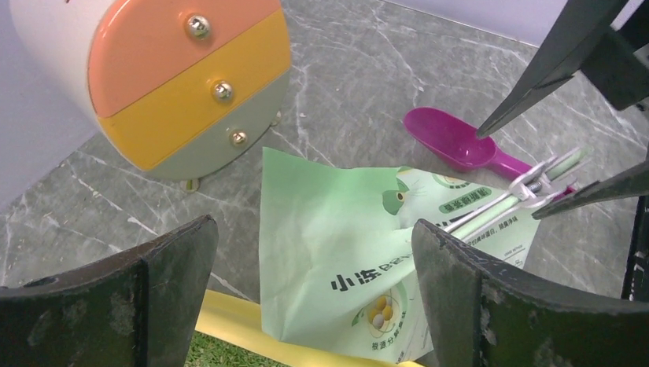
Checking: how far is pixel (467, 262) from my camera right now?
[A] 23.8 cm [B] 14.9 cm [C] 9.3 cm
C

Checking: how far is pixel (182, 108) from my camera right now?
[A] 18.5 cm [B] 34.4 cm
B

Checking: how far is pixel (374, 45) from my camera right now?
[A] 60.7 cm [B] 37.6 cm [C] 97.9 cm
A

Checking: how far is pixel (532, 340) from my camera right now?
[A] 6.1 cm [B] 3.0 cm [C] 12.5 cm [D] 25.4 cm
A

